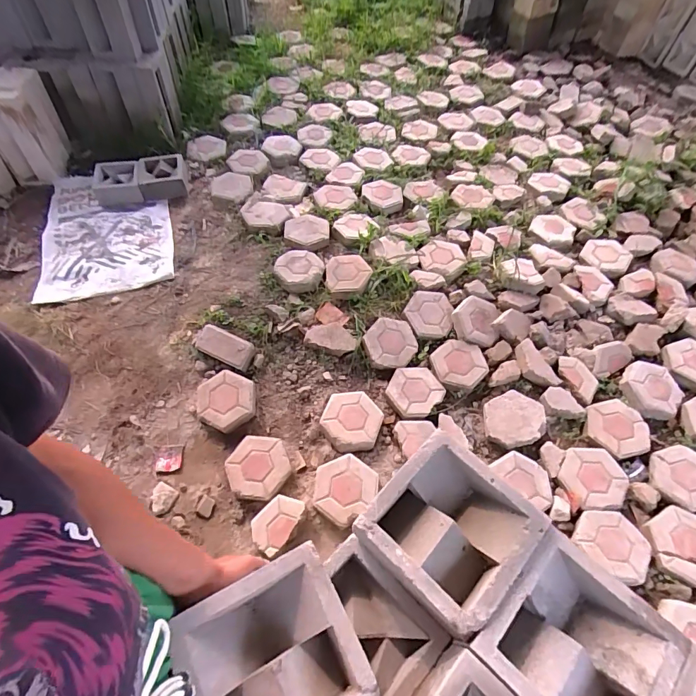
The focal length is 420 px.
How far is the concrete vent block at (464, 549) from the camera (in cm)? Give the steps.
Endpoints: (389, 480), (513, 586)
Physical span: about 23.1 cm
Span in the image = sqrt((513 - 389)^2 + (586 - 480)^2) = 163 px
Distance = focal length * physical span / span in the image = 420 * 23.1 / 163 = 59.5 cm
